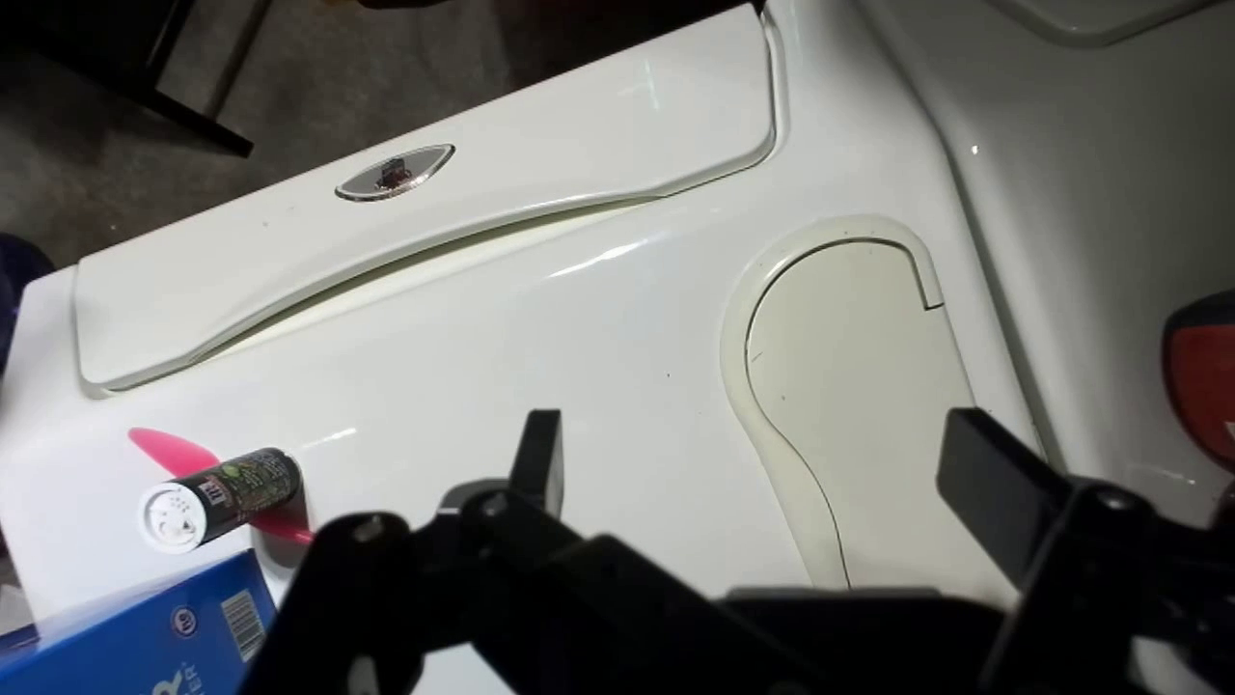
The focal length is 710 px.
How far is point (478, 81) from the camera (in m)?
1.439
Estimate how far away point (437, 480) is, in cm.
46.6
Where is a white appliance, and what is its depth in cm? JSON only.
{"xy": [667, 257], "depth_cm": 43.9}
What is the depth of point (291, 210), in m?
0.529
